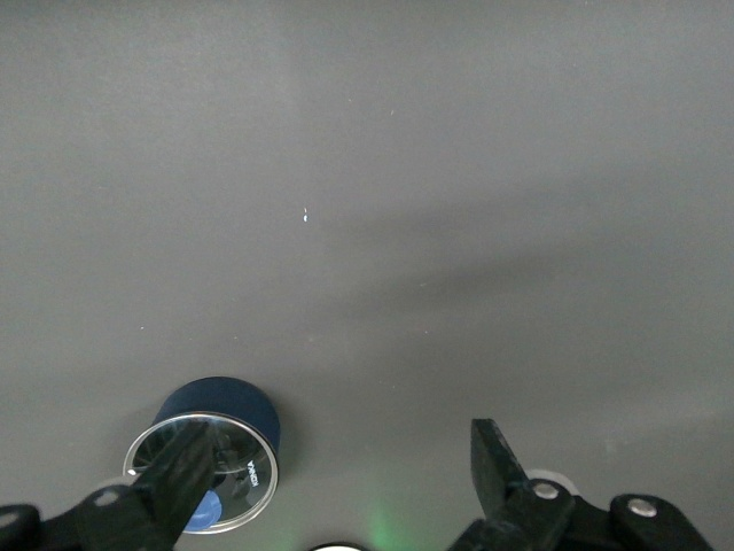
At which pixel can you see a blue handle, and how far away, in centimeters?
(207, 512), 46.8 centimeters

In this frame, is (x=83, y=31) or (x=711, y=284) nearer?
(x=83, y=31)

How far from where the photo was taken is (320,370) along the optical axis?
0.576 metres

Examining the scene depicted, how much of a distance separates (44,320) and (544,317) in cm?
61.6

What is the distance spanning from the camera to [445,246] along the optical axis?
0.538 metres

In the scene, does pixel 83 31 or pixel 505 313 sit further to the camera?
pixel 505 313

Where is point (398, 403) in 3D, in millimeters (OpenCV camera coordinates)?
(38, 167, 604)

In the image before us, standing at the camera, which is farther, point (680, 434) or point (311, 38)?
point (680, 434)

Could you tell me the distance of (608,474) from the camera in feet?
2.249

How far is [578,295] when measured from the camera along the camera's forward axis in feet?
1.900

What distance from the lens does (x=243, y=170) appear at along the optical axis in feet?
1.595

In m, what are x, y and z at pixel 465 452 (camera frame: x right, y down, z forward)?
(0.137, 0.250, 0.642)

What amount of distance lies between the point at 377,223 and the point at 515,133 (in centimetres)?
18.6

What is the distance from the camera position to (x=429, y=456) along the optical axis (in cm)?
63.8

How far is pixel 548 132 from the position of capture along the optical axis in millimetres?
506

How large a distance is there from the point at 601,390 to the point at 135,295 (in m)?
0.633

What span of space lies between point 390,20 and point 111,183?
0.342m

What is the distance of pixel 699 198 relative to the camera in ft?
1.809
